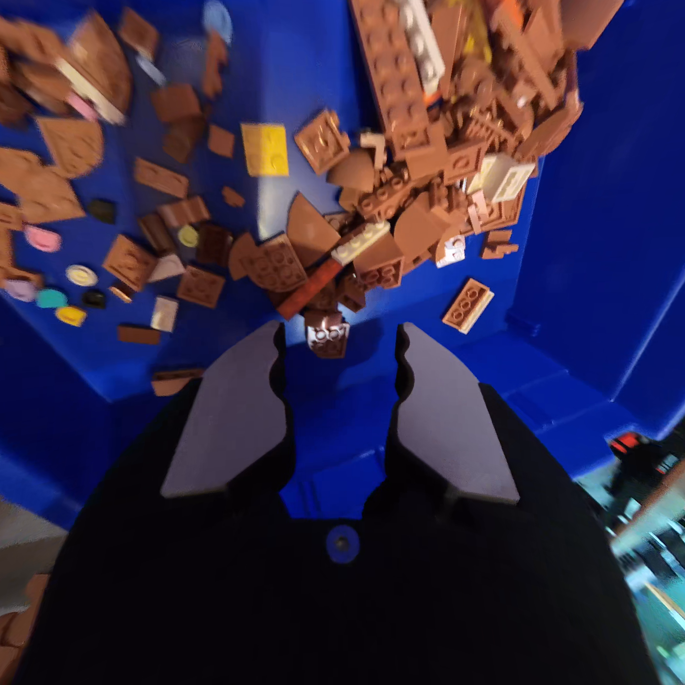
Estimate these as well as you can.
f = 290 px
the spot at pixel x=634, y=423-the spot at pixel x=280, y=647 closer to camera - The spot at pixel x=280, y=647
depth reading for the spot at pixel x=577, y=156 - 142 mm
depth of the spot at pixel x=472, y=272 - 183 mm
